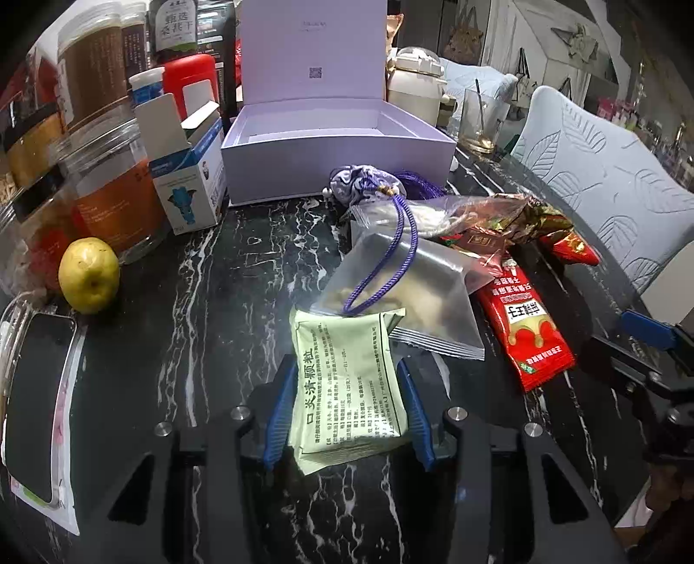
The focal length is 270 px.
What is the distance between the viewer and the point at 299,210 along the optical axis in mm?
215

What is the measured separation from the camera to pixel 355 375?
4.12 inches

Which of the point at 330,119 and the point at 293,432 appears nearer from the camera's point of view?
the point at 293,432

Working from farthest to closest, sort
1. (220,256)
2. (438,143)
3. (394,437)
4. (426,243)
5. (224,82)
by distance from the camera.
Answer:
1. (224,82)
2. (438,143)
3. (220,256)
4. (426,243)
5. (394,437)

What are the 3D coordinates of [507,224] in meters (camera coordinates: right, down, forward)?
(0.134, -0.057, 0.186)

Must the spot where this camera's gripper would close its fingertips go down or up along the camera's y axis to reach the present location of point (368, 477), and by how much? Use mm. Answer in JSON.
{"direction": "down", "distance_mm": 46}

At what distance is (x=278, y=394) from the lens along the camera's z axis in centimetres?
8.5

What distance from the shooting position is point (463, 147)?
0.387 meters

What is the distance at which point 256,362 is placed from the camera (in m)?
0.128

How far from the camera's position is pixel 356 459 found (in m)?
0.101

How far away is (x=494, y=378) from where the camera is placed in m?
0.128

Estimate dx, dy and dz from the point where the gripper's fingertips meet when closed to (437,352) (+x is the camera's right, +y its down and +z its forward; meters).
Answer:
(0.049, -0.003, 0.004)

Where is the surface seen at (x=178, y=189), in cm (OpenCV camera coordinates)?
(-12.6, -7.8, 16.1)

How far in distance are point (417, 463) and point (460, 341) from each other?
0.066m

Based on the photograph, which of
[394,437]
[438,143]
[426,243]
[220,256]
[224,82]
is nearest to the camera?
[394,437]

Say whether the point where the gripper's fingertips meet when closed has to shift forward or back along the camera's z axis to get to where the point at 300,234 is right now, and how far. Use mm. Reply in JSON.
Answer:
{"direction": "forward", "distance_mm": 64}

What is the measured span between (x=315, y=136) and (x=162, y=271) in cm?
15.9

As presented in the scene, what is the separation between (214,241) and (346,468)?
0.582 ft

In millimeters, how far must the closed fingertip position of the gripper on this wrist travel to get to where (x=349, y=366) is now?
25

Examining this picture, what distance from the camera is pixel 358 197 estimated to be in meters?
0.171

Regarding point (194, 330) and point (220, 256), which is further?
point (220, 256)

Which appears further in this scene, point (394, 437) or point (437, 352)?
point (437, 352)

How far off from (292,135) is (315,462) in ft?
1.309

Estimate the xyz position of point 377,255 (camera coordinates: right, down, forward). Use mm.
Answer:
(16, -19, 132)

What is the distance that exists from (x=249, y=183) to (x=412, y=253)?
161mm

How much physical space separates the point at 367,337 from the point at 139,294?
163 millimetres

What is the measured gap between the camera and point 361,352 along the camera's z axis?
4.24 inches
